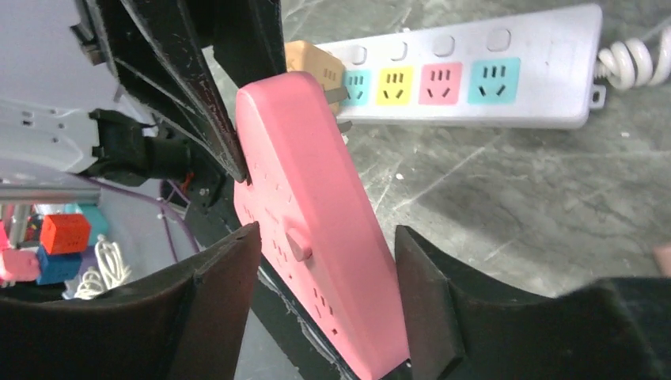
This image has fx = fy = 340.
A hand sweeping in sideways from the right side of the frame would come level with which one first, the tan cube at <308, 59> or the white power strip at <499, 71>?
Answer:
the white power strip
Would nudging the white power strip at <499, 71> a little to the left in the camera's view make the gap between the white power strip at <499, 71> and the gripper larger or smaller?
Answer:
smaller
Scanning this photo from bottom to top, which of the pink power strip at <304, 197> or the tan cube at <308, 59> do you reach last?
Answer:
the tan cube
